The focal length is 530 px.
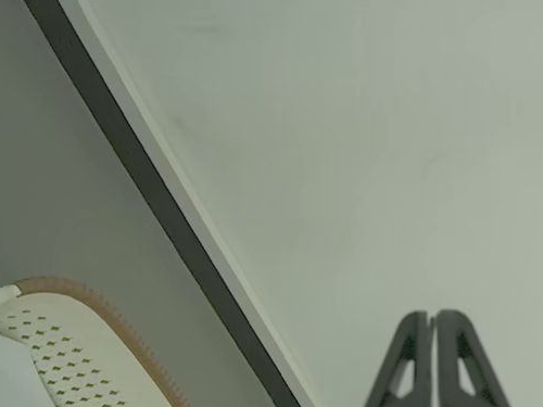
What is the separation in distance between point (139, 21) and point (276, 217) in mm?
261

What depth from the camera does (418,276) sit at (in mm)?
662

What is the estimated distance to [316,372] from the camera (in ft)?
2.609

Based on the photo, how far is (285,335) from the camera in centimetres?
78.7

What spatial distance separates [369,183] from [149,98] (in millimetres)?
277

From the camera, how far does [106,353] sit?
1.592 feet

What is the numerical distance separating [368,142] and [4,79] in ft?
1.253

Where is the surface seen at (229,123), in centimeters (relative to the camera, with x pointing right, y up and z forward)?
(-4.4, 9.3, 67.8)

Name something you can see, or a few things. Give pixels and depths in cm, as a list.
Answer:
- basket (115, 392): 50.4 cm

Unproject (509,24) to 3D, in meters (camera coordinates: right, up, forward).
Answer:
(0.233, 0.182, 0.513)

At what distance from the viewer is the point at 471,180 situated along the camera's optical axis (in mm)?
587

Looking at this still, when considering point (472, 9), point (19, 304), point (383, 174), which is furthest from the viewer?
point (383, 174)

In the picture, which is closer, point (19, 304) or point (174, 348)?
point (19, 304)

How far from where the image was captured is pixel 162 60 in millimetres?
679

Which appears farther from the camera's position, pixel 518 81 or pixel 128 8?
pixel 128 8

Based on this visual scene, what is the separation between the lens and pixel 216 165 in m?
0.709

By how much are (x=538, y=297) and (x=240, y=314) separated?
42.0 cm

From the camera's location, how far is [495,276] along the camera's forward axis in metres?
0.620
